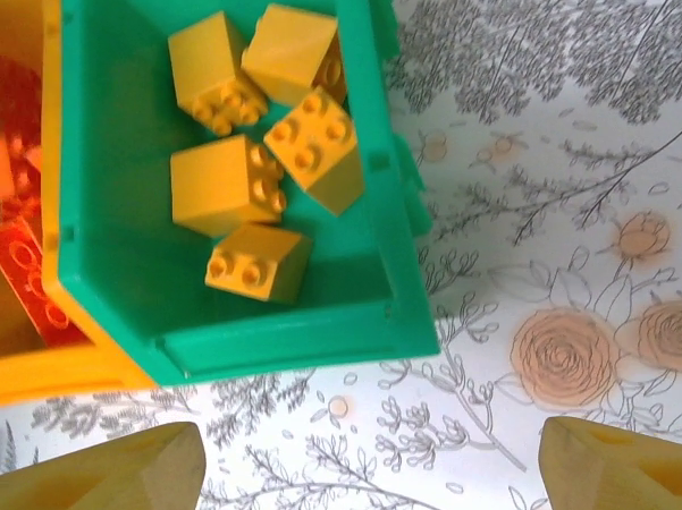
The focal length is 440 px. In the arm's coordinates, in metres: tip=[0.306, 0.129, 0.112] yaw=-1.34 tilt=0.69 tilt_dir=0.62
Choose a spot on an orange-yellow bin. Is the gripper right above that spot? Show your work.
Orange-yellow bin: pixel (34, 371)
Going straight down, the gripper lands at: (441, 398)
Gap right in the picture ~ -0.176 m
Gap up in the picture ~ 0.014 m
Picture right, in the arm's axes = (cos(yaw), sin(yaw)) = (cos(-1.34), sin(-1.34)) = (0.229, -0.973)
Picture up, in the arm's axes = (-sin(yaw), cos(yaw)) = (0.973, 0.229)
Move = gap right * picture right + gap up * picture up = -0.176 * (0.229, -0.973) + 0.014 * (0.973, 0.229) = (-0.027, 0.174) m
New position = tip + move = (0.306, 0.129) + (-0.027, 0.174) = (0.279, 0.303) m
Length of the move = sqrt((-0.027)**2 + 0.174**2) = 0.176 m
Lined up (within 0.02 m)? 0.176 >= 0.02, so no
